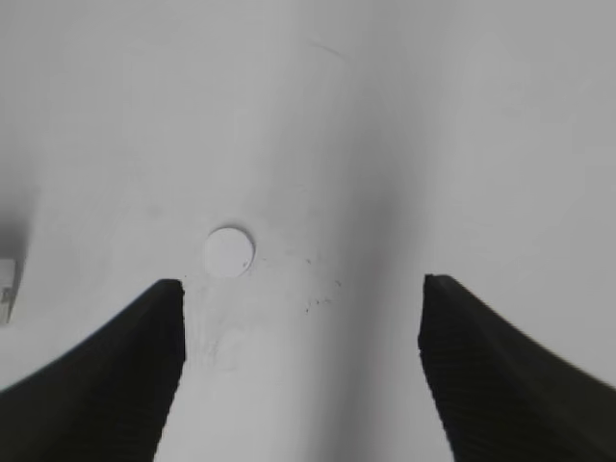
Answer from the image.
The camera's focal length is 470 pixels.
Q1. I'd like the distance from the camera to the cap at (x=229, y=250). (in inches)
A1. Roughly 14.4 in.

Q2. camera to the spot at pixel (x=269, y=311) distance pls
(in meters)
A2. Roughly 0.367 m.

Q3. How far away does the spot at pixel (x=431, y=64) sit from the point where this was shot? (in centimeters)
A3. Roughly 38.6 cm.

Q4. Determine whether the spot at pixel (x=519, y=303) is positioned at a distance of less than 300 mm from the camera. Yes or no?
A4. No.

